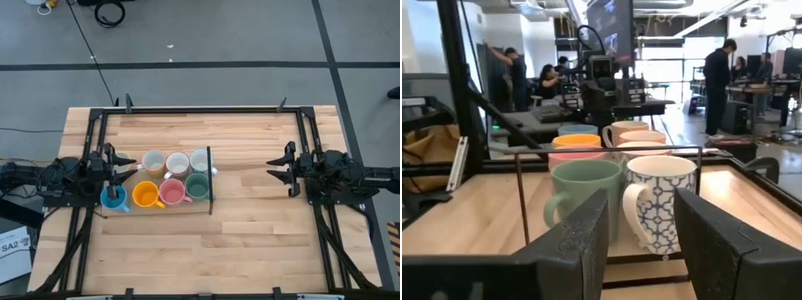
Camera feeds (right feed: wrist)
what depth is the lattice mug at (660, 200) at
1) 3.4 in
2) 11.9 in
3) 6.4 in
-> 2
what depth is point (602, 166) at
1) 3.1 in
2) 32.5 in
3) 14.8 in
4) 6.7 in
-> 3
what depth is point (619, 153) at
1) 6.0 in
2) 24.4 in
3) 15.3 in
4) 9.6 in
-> 3
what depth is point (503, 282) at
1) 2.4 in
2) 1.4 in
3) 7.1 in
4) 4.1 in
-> 2
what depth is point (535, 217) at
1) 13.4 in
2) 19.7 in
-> 2
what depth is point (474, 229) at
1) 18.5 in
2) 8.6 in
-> 1
